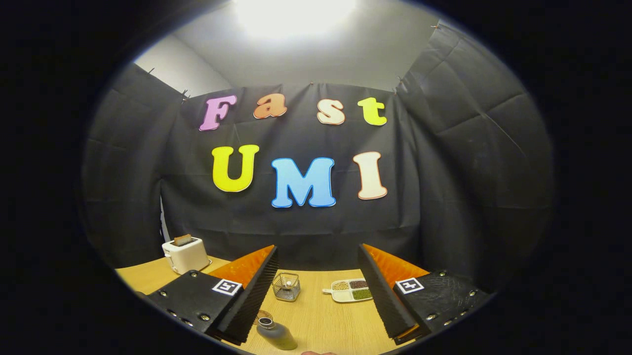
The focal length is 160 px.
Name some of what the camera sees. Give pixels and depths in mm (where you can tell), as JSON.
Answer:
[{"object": "wooden table", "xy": [321, 320]}, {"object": "round disc", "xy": [265, 314]}, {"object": "bottle", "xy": [276, 335]}, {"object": "cup", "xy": [286, 286], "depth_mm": 405}, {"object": "toaster", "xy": [185, 254]}]

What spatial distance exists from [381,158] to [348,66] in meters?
1.131

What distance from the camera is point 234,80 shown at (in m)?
1.176

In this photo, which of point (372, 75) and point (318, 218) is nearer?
point (318, 218)

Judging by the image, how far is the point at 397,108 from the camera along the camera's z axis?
90.4cm

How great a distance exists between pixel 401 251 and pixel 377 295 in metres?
0.823

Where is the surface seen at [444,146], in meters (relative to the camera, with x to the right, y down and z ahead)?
(0.584, -0.201, 0.575)

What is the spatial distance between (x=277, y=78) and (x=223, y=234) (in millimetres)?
1472

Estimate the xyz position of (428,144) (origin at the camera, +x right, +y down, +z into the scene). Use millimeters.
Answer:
(580, -242, 705)

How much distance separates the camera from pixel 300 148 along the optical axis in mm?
862

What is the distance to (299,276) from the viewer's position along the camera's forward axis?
57.9cm

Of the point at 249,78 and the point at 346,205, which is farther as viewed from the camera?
the point at 249,78

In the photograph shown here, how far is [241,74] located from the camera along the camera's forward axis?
118.1cm

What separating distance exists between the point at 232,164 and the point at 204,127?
0.471 meters

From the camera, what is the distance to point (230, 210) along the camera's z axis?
2.606 ft

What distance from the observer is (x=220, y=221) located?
78.1 cm

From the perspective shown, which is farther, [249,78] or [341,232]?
[249,78]

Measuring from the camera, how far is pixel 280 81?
1111mm
